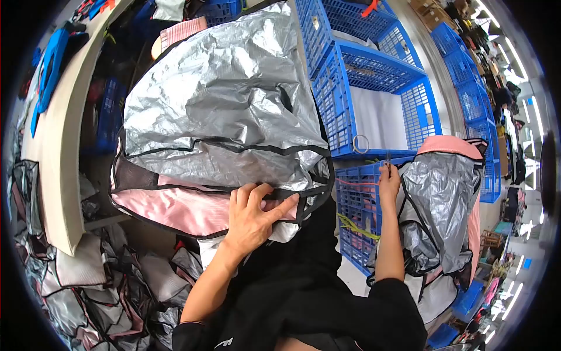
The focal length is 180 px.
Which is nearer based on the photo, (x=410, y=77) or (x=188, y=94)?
(x=188, y=94)

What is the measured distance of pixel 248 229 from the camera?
0.319 m

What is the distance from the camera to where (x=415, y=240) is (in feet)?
1.396

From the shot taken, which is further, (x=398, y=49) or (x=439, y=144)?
(x=398, y=49)

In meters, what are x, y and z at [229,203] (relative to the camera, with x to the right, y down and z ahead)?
(-0.104, 0.061, 0.351)

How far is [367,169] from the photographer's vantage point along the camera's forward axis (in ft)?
2.428

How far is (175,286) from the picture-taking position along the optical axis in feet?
2.359

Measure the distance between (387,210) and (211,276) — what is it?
47.1 cm

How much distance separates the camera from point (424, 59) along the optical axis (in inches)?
53.91

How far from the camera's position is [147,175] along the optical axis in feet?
1.114

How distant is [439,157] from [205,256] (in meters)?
0.720

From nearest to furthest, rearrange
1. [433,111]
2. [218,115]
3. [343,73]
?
[218,115] < [343,73] < [433,111]

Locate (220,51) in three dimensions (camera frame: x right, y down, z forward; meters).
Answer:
(-0.072, -0.147, 0.171)

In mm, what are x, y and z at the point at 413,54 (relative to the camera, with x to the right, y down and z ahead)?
(1003, -898, 840)

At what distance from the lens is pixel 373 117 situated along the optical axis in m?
1.182

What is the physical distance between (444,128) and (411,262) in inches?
71.42

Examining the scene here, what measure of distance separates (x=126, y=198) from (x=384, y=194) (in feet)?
2.275

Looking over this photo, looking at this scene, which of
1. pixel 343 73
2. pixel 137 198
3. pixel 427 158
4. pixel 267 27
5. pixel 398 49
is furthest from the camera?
pixel 398 49

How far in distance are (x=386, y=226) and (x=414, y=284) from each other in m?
0.345

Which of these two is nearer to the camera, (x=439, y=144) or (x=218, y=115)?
(x=218, y=115)

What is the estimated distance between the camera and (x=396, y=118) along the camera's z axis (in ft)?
3.874

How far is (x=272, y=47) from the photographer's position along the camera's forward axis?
0.559 ft

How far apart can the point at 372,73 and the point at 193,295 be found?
1.446 m
